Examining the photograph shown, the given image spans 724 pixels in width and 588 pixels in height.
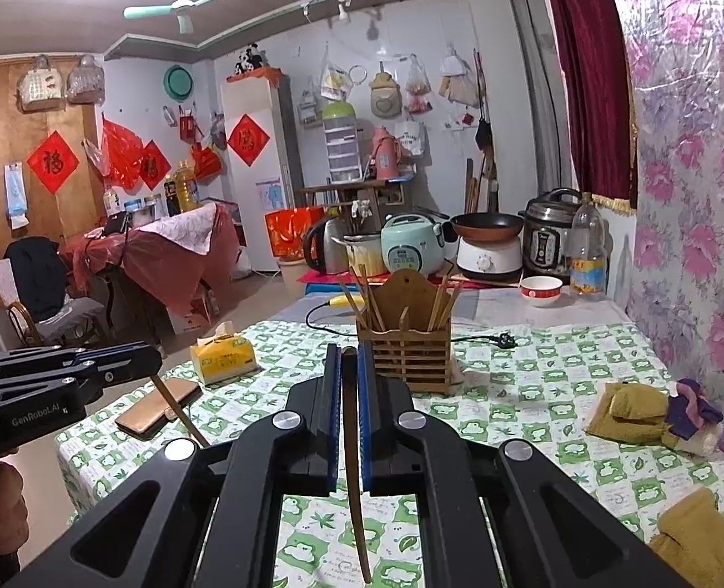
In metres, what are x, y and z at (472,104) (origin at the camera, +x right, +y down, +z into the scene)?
(0.846, -1.402, 2.176)

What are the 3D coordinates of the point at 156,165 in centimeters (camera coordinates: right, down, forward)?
(-179.0, -109.2, 243.6)

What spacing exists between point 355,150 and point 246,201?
1098 millimetres

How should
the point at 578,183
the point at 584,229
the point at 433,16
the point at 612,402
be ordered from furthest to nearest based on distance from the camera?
the point at 433,16 > the point at 578,183 > the point at 584,229 > the point at 612,402

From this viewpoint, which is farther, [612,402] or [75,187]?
[75,187]

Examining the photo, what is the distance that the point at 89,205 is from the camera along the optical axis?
185.2 centimetres

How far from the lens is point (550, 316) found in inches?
29.82

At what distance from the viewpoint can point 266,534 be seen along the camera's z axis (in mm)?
49

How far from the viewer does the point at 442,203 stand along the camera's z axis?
2.608 meters

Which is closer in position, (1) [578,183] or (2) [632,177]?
(2) [632,177]

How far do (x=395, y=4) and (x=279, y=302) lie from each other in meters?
2.549

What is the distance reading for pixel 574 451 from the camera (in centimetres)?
34.4

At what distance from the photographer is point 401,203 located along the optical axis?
237.0 centimetres

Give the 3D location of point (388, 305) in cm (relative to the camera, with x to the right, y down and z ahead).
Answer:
(4.4, 1.9, 57.1)

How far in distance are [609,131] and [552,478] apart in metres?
1.105

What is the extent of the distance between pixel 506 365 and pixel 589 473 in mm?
294

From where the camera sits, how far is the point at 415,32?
6.776ft

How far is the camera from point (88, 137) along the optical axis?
5.660 ft

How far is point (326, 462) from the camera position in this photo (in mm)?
70

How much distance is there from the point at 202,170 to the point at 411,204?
6.425ft

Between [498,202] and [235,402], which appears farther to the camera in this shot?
[498,202]

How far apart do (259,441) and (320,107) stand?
2.932m

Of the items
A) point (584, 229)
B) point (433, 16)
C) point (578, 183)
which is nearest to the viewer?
point (584, 229)
